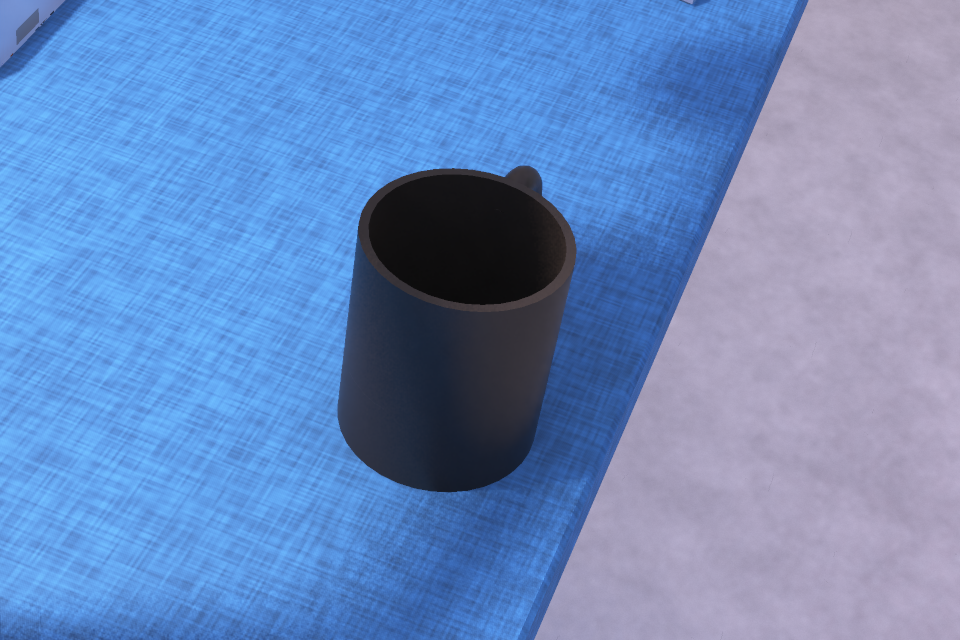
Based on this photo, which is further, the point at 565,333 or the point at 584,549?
the point at 584,549

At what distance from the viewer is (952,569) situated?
136.7 centimetres

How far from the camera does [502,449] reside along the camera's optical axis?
20.71 inches

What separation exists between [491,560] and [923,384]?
1086 mm

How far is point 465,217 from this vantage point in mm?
535

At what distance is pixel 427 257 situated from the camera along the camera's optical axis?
545 millimetres

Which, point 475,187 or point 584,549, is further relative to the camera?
point 584,549

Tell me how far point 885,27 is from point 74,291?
1.556 meters

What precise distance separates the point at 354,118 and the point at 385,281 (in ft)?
0.643

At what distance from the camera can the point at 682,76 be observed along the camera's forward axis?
72.0 cm

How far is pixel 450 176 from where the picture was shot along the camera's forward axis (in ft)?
1.716

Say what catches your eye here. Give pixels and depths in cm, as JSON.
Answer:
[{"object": "mug", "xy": [441, 358], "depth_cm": 49.1}]

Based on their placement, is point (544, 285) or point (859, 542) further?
point (859, 542)

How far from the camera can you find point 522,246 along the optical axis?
0.533m

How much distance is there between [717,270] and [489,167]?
0.972 metres

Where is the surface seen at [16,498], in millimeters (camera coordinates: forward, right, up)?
(506, -138, -53)

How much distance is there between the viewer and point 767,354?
1.525 metres

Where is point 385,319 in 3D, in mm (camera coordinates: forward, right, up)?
(492, -27, 0)
